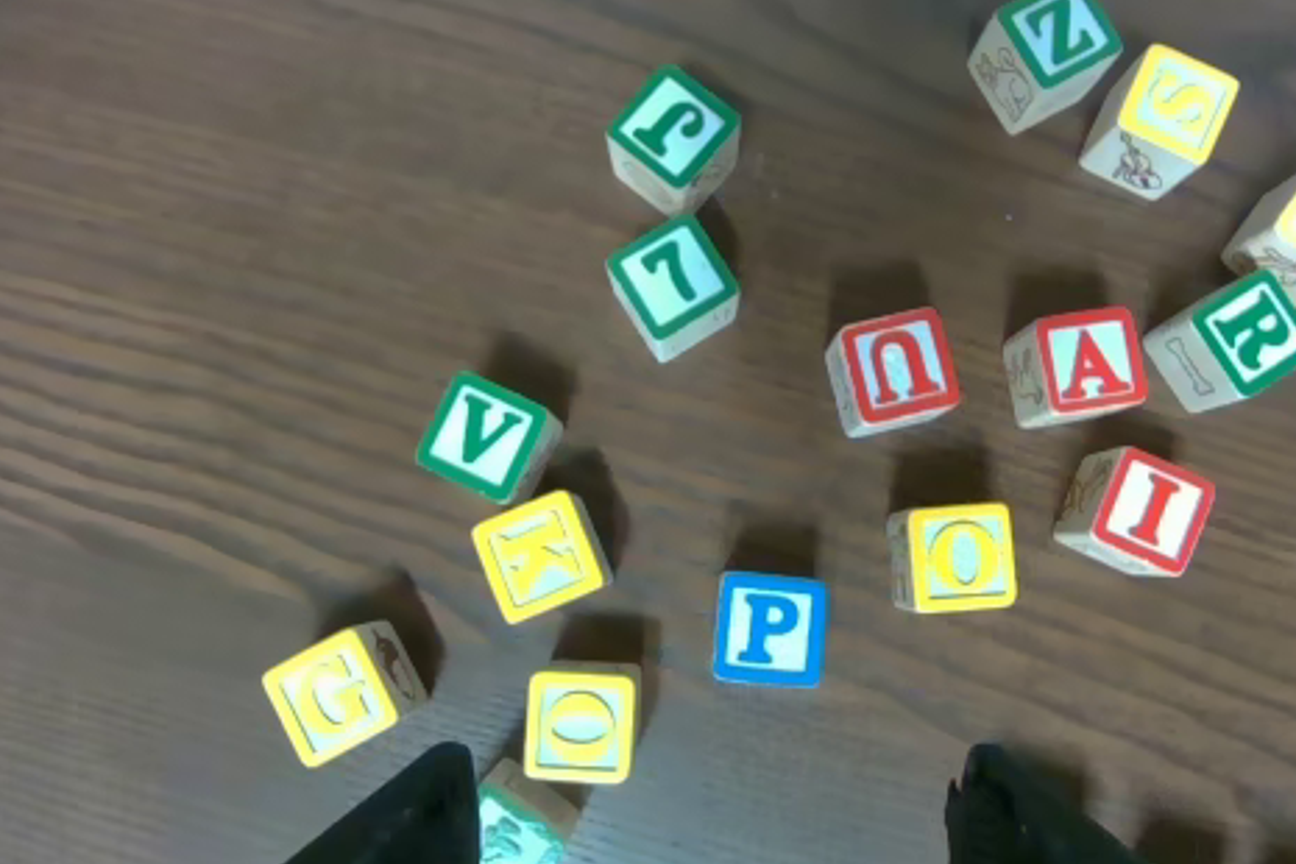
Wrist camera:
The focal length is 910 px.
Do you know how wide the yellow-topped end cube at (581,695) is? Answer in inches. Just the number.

1.2

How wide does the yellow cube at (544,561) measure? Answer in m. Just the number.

0.032

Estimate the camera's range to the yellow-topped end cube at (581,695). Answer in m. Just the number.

0.254

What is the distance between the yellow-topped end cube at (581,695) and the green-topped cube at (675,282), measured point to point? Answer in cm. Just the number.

12.1

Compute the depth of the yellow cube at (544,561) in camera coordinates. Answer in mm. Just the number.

257

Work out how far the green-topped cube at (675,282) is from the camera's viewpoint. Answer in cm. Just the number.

26.4

